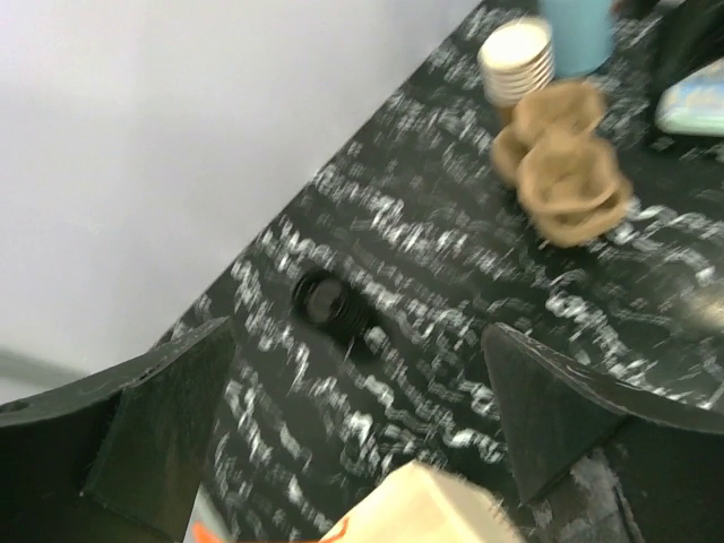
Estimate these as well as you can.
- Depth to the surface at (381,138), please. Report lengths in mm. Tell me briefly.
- 846 millimetres from the camera.
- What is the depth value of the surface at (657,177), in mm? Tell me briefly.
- Approximately 610 millimetres.
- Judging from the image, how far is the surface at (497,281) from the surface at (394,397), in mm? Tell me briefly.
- The distance is about 219 millimetres.
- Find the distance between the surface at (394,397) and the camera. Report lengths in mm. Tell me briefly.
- It's roughly 605 millimetres from the lens.
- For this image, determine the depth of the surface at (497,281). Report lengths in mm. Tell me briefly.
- Looks like 627 millimetres.
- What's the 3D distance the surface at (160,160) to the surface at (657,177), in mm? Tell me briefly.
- approx 715 millimetres
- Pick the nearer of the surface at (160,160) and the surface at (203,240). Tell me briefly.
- The surface at (160,160), by the look of it.
